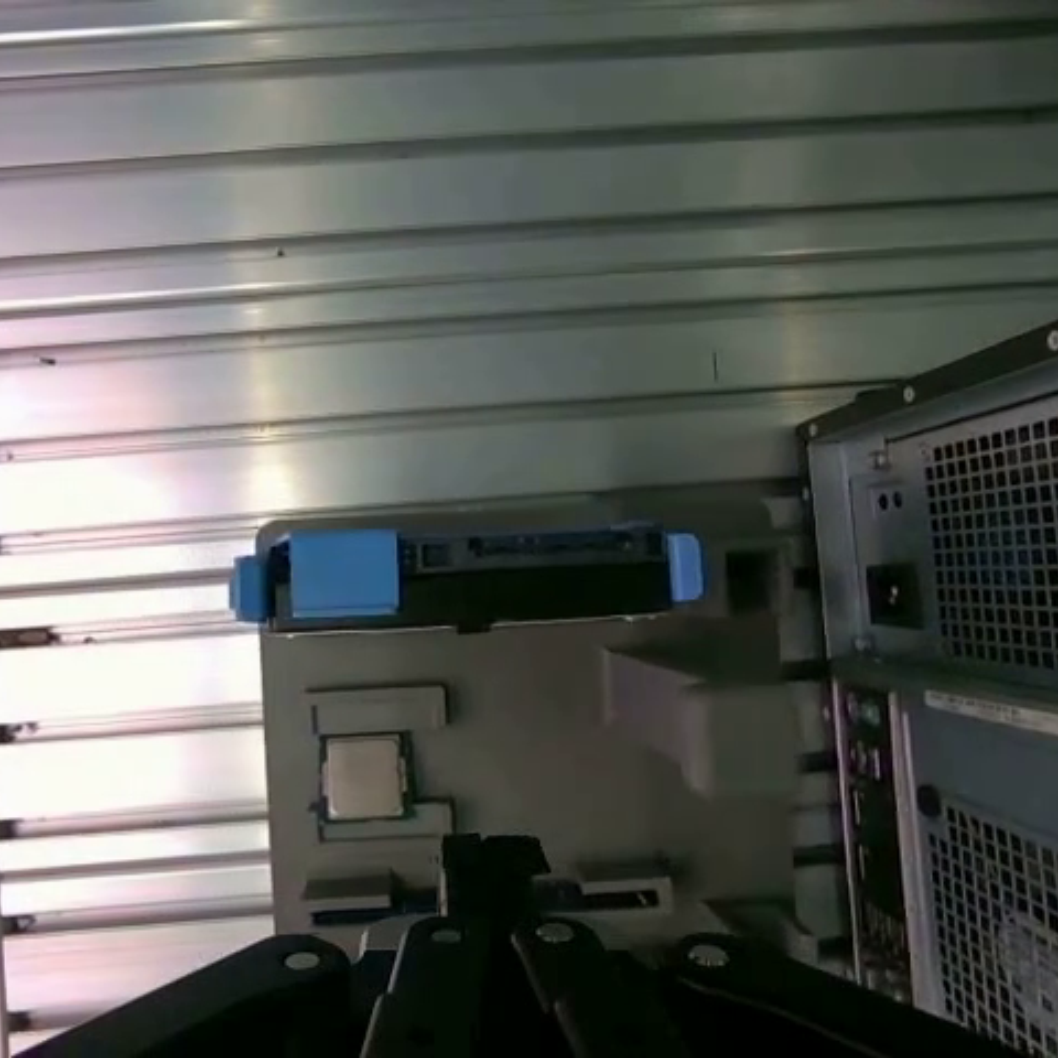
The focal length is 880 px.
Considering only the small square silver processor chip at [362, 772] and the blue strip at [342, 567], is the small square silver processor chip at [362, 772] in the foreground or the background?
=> the background
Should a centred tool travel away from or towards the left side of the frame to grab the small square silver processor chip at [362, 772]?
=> towards
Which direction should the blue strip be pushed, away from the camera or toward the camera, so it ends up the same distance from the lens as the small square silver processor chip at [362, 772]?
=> away from the camera
